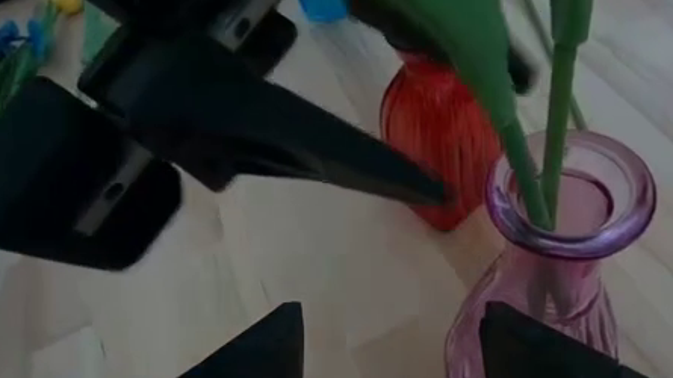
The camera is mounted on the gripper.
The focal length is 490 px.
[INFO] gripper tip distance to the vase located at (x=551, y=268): 53 millimeters.
